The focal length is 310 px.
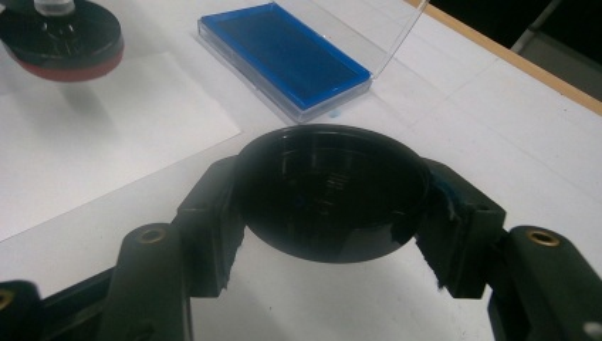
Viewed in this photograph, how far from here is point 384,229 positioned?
71 mm

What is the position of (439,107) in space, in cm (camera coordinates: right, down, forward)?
(12.8, -5.8, 28.5)

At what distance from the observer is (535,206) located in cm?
23.0

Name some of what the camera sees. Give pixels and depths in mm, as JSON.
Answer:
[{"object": "stamp", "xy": [60, 36], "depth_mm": 138}, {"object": "round black cap", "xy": [334, 192], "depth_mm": 89}, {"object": "sheet", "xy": [85, 134], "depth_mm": 187}]

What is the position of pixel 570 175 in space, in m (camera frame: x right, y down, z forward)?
(0.230, 0.004, 0.262)

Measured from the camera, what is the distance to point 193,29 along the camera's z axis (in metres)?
0.280

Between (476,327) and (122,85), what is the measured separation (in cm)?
26.9

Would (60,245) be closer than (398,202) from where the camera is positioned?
No

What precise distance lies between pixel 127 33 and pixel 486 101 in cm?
33.9

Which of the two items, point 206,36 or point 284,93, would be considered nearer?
point 284,93

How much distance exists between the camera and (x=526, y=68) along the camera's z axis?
418 millimetres

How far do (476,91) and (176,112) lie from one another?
28.9 cm

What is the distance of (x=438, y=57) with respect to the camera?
34.3cm

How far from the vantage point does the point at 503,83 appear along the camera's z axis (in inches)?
13.36

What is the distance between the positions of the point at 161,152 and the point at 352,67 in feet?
0.557

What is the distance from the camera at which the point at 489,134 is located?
0.274m

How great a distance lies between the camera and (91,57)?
0.469 ft

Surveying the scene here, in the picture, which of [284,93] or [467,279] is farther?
[284,93]
